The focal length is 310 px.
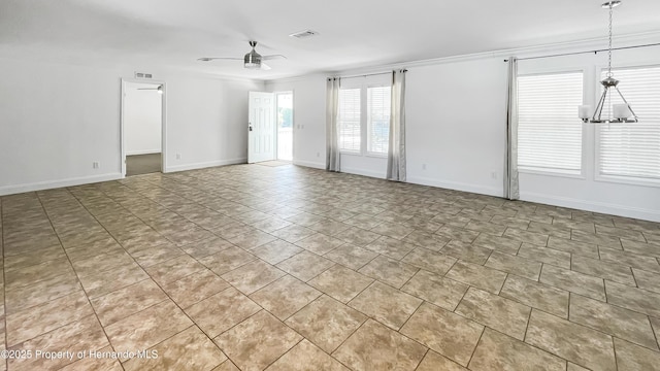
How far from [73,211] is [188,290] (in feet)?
11.1

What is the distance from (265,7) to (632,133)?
5.18 metres

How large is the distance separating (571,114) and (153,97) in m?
12.2

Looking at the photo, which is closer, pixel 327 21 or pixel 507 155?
pixel 327 21

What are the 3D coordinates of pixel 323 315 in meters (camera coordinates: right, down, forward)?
(-0.05, 0.91, 2.16)

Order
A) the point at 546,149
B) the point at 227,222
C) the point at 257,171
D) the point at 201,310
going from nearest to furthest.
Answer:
the point at 201,310 < the point at 227,222 < the point at 546,149 < the point at 257,171

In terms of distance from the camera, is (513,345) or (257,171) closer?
(513,345)

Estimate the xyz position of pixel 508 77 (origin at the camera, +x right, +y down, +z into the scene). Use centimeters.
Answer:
(301, -181, 522)

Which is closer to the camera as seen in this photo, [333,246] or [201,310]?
[201,310]

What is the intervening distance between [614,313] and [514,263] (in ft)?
2.74

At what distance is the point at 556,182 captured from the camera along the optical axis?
4.99 metres

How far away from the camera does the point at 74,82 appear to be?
6.21 meters

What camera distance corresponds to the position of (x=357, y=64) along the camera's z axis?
21.7ft

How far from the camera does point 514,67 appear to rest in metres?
5.13

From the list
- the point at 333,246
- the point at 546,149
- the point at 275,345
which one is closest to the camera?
the point at 275,345

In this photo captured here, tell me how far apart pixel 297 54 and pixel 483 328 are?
512 centimetres

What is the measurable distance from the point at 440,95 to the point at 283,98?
22.8ft

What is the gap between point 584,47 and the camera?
15.0 feet

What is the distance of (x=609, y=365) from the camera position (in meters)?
1.72

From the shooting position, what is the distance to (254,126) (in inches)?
364

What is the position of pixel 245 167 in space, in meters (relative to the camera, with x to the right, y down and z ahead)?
(-2.36, -0.51, 8.71)

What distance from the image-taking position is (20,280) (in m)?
2.60

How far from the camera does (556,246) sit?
339 cm
